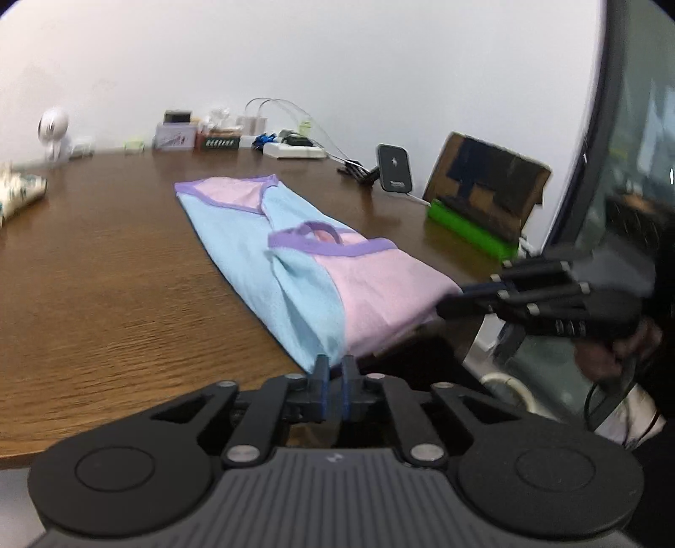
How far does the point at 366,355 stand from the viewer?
0.182m

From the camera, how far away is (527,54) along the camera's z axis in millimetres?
830

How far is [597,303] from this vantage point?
135 millimetres

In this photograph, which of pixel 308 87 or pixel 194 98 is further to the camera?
pixel 308 87

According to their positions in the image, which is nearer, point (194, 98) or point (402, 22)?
point (194, 98)

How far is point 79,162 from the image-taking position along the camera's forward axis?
52.7cm

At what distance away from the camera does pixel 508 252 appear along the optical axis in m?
0.406

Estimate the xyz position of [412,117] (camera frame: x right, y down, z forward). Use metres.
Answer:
(0.289, -0.642, 1.072)

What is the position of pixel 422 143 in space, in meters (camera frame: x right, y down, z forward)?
(0.347, -0.577, 1.164)

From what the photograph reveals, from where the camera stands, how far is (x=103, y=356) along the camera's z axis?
14.9 cm

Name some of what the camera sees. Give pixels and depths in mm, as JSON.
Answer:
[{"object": "brown table", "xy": [106, 274], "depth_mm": 218}, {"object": "green stand", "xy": [470, 229], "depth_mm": 448}]

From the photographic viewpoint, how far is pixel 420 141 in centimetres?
115.4

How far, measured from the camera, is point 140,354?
0.161 m

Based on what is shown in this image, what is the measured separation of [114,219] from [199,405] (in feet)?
1.141

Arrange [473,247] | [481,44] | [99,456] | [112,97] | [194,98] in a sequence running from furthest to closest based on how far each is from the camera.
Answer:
[481,44], [194,98], [112,97], [473,247], [99,456]

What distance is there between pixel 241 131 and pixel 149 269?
0.649m

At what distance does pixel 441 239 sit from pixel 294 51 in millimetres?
728

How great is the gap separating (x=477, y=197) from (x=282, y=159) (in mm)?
616
